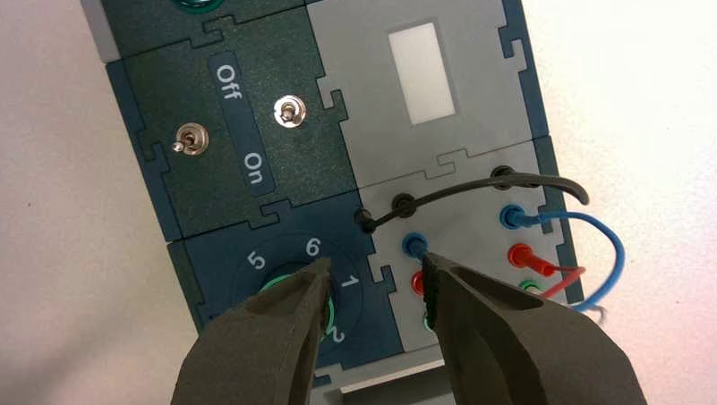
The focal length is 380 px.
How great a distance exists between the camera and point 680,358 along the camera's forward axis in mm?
323

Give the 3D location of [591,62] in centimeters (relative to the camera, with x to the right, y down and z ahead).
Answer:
(17.5, -10.6, 28.6)

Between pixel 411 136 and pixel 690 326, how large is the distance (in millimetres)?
308

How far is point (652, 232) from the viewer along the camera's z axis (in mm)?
308

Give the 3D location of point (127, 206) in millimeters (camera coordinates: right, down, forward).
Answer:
(-178, 3, 288)

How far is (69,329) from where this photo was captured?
11.80 inches

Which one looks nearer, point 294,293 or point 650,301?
point 294,293

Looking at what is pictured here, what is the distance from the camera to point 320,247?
0.21 meters

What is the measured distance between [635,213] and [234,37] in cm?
32.0

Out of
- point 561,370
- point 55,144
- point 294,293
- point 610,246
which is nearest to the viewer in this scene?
point 561,370

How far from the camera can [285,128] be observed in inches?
7.92

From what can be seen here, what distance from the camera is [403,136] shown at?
20.5 centimetres

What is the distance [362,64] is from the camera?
19.9cm

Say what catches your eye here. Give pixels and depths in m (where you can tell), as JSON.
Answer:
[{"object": "black socket ring", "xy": [403, 204]}, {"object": "black wire", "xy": [463, 189]}, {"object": "grey jack panel", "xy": [467, 228], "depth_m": 0.212}]

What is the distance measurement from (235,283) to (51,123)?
20.3cm

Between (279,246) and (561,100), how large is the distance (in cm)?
23.7

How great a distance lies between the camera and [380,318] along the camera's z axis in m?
0.22

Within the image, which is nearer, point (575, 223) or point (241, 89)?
point (241, 89)
